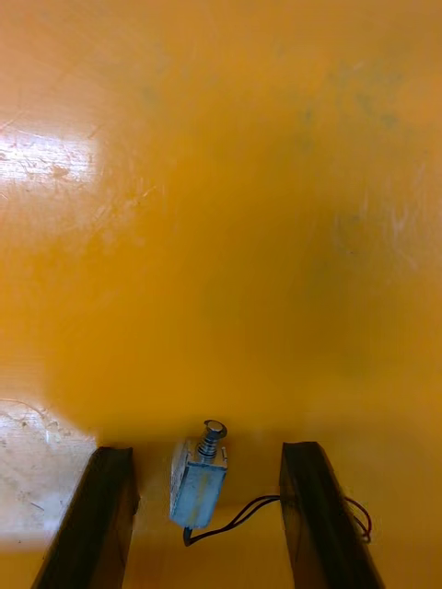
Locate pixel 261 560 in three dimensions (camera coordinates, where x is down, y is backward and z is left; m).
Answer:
(0.087, -0.114, -0.016)

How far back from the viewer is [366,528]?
114mm

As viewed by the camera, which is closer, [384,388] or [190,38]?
[190,38]

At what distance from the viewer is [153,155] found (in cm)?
8.2

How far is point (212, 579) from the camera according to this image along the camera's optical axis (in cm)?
11.4

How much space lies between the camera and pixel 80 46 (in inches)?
2.96

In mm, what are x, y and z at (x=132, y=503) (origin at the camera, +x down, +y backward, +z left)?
(59, -97, 22)

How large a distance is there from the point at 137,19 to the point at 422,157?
0.238 feet

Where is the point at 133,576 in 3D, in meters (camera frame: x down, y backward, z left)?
(0.090, -0.110, 0.024)

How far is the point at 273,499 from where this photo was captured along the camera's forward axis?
0.108 m

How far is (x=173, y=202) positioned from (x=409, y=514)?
4.80 inches

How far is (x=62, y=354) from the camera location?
9.1 cm

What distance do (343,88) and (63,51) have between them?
0.203 ft

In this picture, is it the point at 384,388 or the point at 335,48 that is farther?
the point at 384,388

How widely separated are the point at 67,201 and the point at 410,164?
0.270 feet

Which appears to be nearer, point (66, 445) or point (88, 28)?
point (88, 28)

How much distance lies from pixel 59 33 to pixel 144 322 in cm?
6.6

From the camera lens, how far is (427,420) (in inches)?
4.20

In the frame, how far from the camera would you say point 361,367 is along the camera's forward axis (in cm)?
10.0

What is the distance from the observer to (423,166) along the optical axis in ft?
0.289

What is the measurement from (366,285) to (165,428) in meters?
0.066
